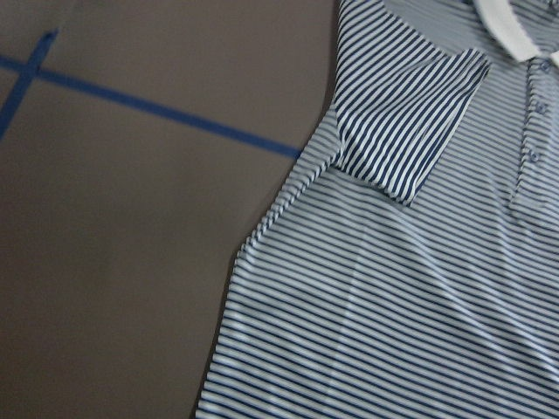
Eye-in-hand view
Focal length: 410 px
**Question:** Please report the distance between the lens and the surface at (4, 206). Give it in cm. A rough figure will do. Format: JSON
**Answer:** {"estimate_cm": 27}

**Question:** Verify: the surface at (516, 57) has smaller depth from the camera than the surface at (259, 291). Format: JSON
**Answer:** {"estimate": false}

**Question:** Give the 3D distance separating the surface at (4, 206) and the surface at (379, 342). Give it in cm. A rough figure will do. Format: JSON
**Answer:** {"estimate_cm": 28}

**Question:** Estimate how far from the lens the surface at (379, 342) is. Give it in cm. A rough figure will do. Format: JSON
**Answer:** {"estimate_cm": 30}

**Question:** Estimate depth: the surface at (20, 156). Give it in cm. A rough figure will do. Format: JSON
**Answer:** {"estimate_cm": 28}

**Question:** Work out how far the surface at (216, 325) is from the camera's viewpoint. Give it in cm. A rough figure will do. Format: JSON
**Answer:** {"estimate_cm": 28}

